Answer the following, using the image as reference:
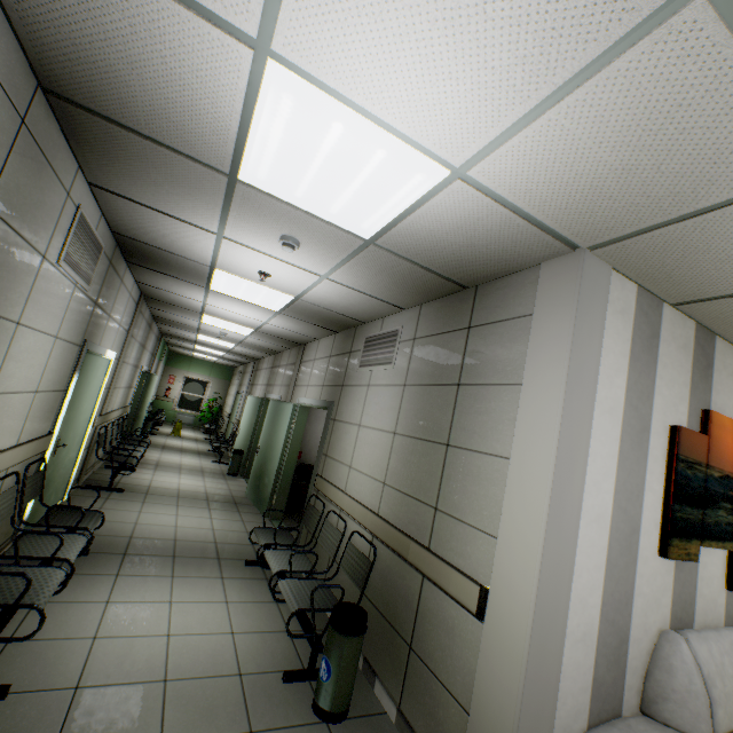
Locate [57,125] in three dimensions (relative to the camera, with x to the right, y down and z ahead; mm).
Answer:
(-1864, -1456, 2213)

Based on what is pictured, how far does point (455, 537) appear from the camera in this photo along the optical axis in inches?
100

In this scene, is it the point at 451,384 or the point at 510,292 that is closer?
the point at 510,292

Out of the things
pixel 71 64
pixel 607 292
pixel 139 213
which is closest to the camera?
pixel 71 64

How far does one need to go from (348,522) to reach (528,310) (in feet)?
9.25

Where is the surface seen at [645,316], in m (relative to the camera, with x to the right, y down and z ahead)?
(1.94, -0.35, 2.55)

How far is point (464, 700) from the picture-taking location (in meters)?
2.15

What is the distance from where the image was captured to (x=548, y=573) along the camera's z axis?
6.48ft

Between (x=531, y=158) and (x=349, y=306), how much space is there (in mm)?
2892

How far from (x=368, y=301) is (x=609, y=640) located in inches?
132

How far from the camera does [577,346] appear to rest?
2166mm

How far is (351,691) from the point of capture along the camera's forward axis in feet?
8.28

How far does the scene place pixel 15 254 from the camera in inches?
86.0

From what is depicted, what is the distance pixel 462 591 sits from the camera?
2314 millimetres

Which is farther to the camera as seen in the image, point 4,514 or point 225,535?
point 225,535

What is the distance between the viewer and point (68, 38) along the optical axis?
1.59 meters

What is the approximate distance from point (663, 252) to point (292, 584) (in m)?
3.67

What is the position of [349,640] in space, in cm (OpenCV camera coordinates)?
(-11, 188, 252)

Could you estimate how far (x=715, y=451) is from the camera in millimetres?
2758

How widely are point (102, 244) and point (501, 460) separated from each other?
4.06 m

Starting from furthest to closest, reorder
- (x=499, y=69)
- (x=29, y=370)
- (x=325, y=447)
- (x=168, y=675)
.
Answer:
(x=325, y=447) > (x=29, y=370) > (x=168, y=675) > (x=499, y=69)

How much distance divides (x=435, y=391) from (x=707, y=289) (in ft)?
6.35

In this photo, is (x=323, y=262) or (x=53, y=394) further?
(x=53, y=394)
